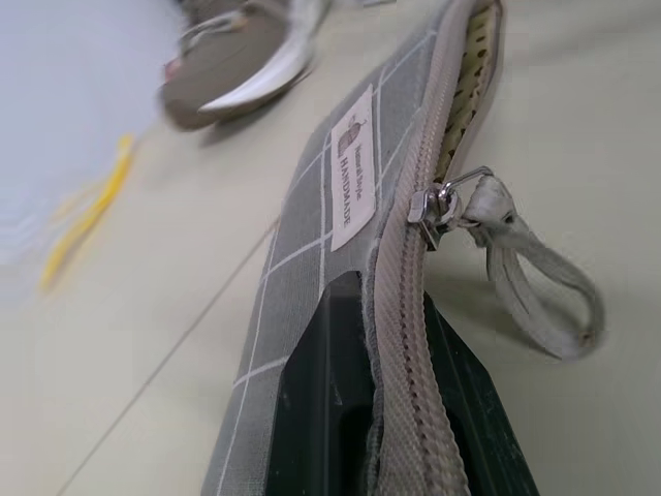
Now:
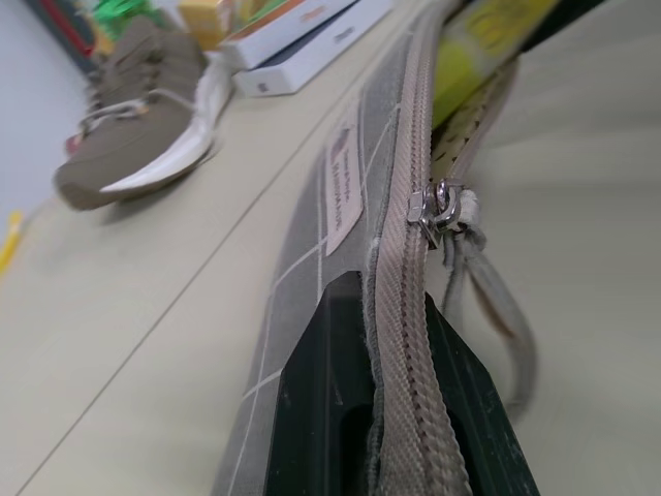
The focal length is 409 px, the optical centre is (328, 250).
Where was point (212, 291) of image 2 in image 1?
hidden
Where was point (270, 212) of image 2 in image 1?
hidden
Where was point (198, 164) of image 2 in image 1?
[296, 82]
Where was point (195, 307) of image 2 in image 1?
hidden
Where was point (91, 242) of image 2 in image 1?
[193, 162]
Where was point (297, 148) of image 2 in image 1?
hidden
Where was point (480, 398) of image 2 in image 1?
on the gripper
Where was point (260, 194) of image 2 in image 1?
hidden
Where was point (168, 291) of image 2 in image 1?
[268, 211]
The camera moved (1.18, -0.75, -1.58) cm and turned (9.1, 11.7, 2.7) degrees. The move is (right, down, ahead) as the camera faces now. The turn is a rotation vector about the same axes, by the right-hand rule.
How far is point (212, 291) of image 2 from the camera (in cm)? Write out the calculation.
In image 1: hidden, so can't triangulate
Estimated depth ≈ 21.7 cm
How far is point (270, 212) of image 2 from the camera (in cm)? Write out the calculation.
In image 1: hidden, so can't triangulate
Estimated depth ≈ 24.9 cm
